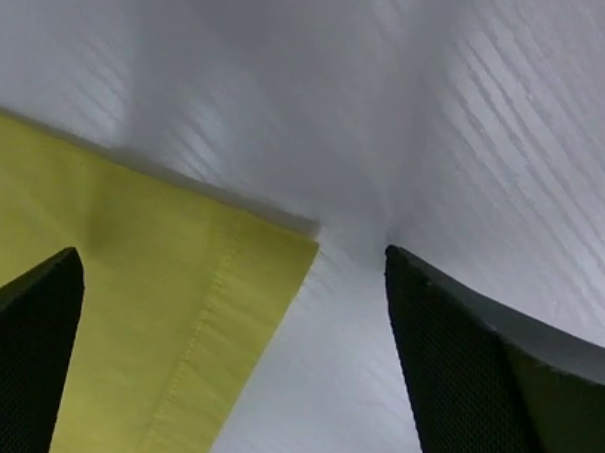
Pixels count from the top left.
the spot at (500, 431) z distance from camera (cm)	9.1
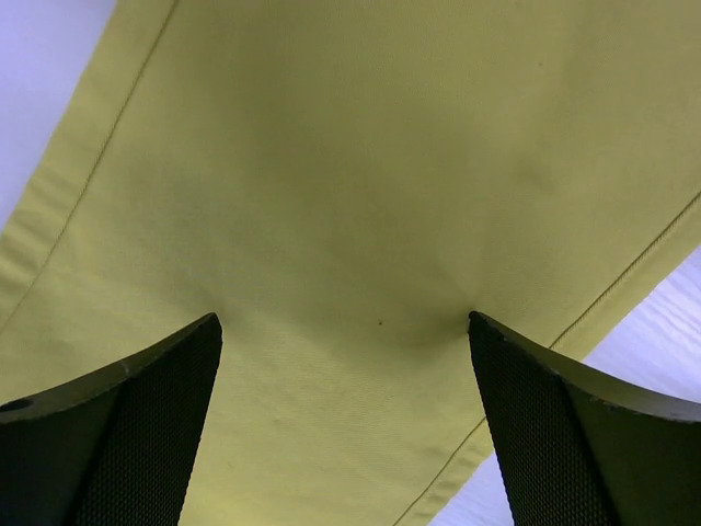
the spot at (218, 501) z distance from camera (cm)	18.4
